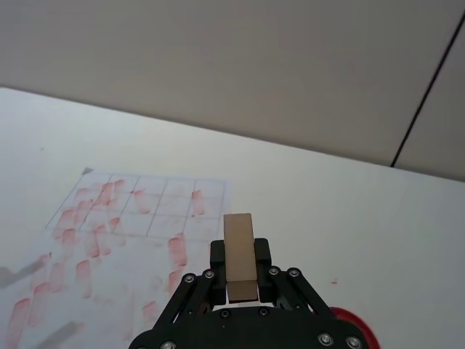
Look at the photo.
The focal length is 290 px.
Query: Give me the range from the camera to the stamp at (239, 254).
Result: 164 millimeters
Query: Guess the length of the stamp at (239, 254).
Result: 50 millimeters
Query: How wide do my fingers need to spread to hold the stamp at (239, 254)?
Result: 17 millimeters
